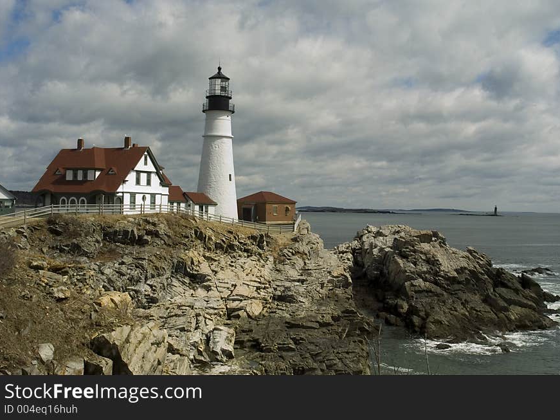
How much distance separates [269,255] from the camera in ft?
104

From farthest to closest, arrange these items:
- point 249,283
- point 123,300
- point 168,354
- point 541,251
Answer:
point 541,251
point 249,283
point 123,300
point 168,354

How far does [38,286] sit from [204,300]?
783 cm

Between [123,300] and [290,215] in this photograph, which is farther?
[290,215]

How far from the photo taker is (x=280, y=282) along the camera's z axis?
27.6 metres

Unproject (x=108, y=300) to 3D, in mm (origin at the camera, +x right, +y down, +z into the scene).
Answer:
(-6960, 3650, 19770)

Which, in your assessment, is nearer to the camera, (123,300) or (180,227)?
(123,300)

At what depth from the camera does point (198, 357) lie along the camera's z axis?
18.2 m

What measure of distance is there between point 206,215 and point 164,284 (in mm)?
12022

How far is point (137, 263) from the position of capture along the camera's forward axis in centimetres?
2443

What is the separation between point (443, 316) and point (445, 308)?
975 millimetres

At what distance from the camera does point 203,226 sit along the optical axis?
31.0m

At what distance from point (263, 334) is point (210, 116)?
2199 centimetres

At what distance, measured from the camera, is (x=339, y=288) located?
2854 centimetres

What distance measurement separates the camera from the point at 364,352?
1978 cm

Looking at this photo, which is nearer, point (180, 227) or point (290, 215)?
point (180, 227)

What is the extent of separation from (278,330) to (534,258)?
153ft

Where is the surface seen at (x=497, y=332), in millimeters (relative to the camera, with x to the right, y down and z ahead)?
(11324, 6381, 25320)

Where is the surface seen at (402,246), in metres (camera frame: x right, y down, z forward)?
(8.18, 2.40, 32.46)

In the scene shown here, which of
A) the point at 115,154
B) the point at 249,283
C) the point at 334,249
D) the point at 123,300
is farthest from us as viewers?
the point at 334,249

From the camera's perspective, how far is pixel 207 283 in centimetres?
2542

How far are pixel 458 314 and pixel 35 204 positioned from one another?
28148 millimetres

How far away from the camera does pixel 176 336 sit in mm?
19018
